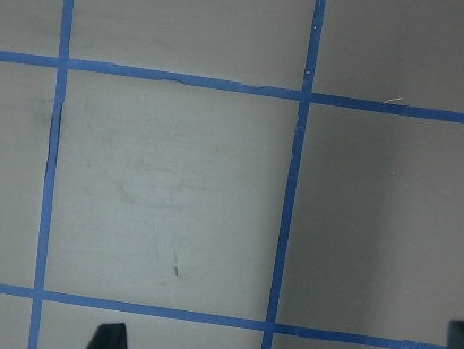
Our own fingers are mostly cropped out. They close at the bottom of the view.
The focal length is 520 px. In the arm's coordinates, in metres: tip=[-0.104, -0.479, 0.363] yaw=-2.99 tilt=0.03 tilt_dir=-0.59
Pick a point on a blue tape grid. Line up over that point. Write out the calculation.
Blue tape grid: pixel (62, 64)
Where the gripper would land: (262, 170)
Offset right in the picture ~ -0.197 m
Offset up in the picture ~ 0.107 m
Picture right, in the arm's axes = (cos(yaw), sin(yaw)) = (cos(-2.99), sin(-2.99)) = (-0.989, -0.151)
Picture up, in the arm's axes = (-sin(yaw), cos(yaw)) = (0.151, -0.989)
Move = offset right * picture right + offset up * picture up = -0.197 * (-0.989, -0.151) + 0.107 * (0.151, -0.989) = (0.211, -0.076) m
Target = tip + move = (-0.104, -0.479) + (0.211, -0.076) = (0.107, -0.555) m
Distance to move = sqrt(0.211**2 + (-0.076)**2) = 0.224 m
Already lined up (within 0.02 m)? 0.224 >= 0.02, so no
